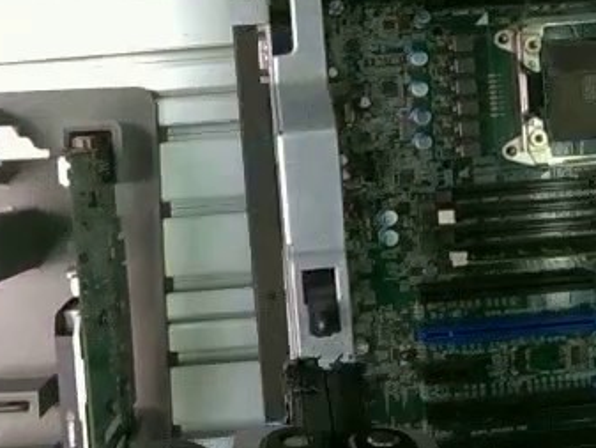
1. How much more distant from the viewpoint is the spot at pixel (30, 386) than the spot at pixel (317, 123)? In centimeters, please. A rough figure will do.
15 cm
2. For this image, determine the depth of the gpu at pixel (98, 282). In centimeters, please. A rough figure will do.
30 cm
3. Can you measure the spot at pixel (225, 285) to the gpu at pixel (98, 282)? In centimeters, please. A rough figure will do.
8 cm
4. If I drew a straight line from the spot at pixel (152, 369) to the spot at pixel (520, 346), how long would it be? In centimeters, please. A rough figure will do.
19 cm
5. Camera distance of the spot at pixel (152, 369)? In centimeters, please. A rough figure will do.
37 cm
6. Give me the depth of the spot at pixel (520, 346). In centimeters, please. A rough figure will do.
36 cm
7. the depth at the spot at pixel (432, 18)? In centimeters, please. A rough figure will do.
34 cm
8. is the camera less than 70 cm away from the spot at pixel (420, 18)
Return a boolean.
True
